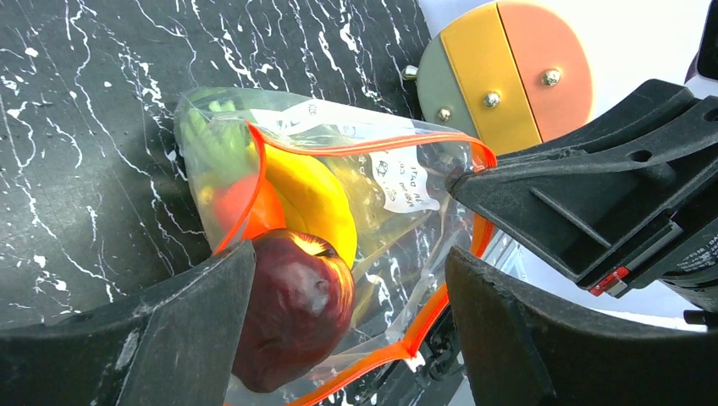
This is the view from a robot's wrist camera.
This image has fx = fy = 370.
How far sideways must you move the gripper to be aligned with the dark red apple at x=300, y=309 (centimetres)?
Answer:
Left 2.3 centimetres.
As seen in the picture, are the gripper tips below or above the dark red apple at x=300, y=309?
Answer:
Above.
